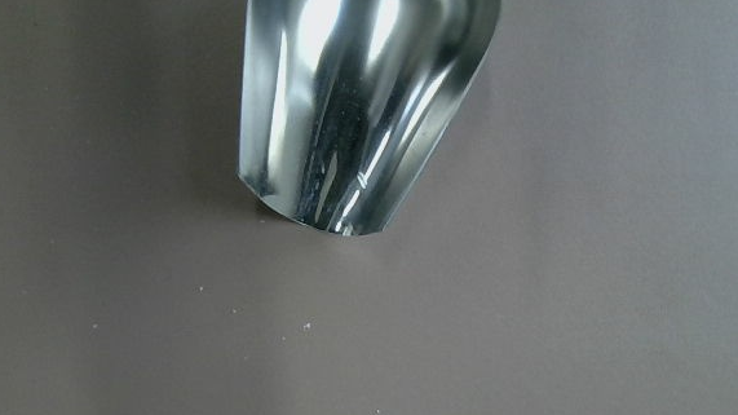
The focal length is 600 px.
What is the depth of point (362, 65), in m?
0.249
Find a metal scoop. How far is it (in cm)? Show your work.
Location: (361, 71)
Edges: (241, 101), (454, 111)
Apparent size = √((454 - 241)² + (111 - 101)²) = 213 px
Physical size ≈ 8.7 cm
Depth = focal length × physical size / apparent size = 600 × 8.7 / 213 = 24.5 cm
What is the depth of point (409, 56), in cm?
24.6
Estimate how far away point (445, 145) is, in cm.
27.7
